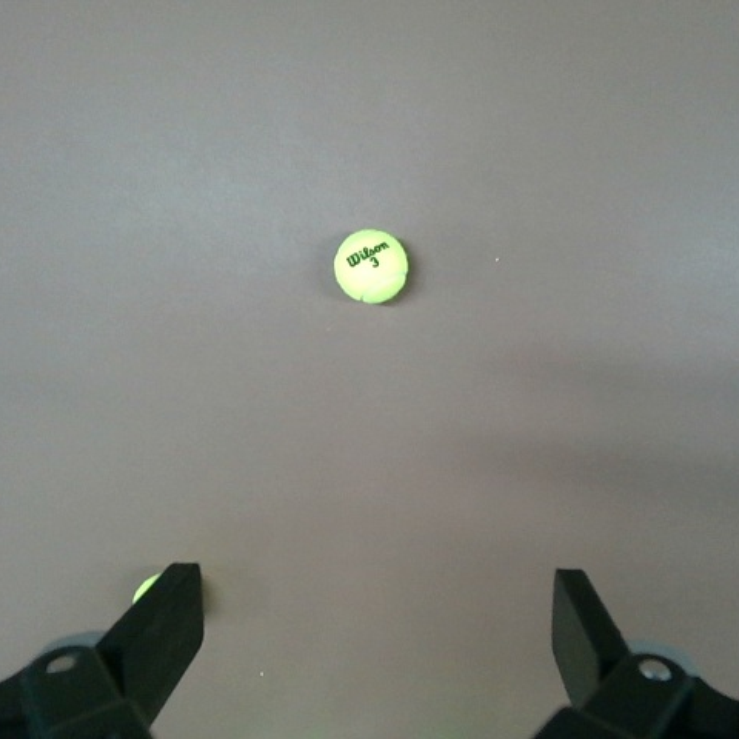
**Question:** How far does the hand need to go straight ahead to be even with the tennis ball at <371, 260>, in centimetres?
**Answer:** 38.7 cm

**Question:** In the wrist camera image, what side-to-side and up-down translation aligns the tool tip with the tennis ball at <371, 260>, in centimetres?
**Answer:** 3.0 cm to the left, 13.3 cm up

